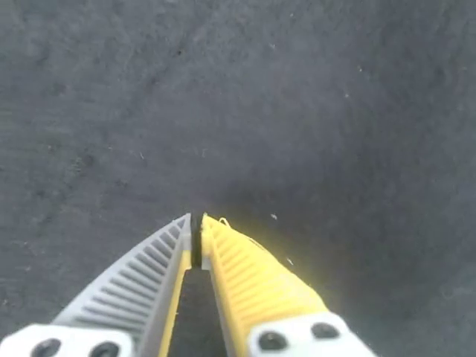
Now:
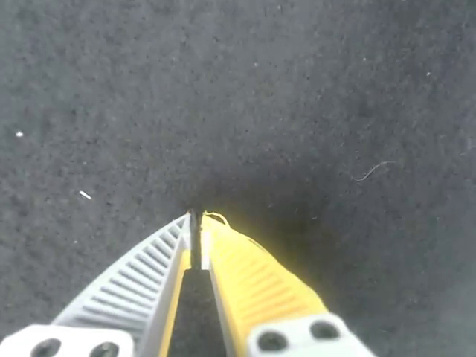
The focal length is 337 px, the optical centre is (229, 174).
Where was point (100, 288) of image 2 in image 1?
on the gripper
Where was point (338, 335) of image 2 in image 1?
on the gripper
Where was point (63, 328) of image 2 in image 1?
on the gripper
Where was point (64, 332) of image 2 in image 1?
on the gripper
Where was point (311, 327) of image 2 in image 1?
on the gripper
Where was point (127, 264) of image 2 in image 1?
on the gripper
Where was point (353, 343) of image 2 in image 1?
on the gripper
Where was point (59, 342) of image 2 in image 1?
on the gripper
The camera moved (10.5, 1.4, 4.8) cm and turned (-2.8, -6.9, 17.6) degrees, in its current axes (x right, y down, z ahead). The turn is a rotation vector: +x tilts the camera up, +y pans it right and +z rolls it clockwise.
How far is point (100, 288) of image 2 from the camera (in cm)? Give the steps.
In image 1: it moves with the camera, so can't triangulate
Depth by eye ≈ 8.8 cm
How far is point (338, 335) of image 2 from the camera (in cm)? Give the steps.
In image 1: it moves with the camera, so can't triangulate
Depth by eye ≈ 7.4 cm
